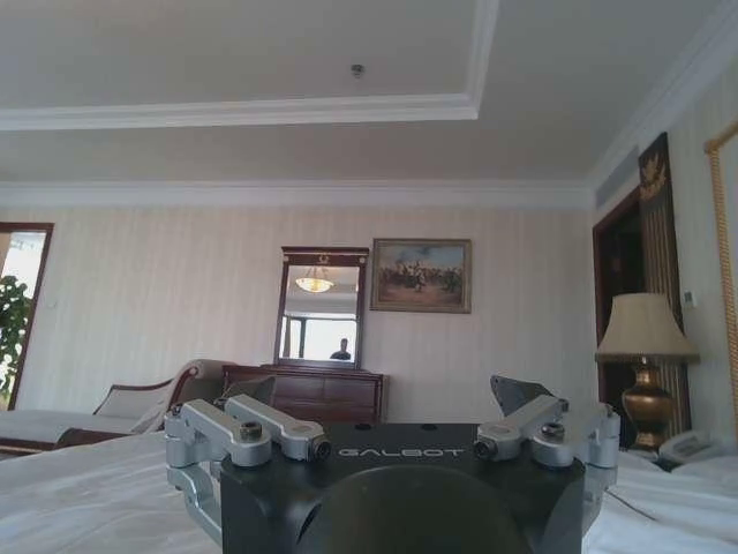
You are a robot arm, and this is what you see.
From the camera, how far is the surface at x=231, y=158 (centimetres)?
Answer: around 346.8 cm
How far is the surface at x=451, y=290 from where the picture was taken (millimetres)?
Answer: around 3479 mm
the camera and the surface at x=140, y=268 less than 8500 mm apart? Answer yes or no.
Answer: yes
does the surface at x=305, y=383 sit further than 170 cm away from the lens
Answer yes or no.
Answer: yes
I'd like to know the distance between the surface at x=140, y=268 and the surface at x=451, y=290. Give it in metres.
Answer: around 2.626 m
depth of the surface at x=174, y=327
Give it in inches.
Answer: around 146.1 in
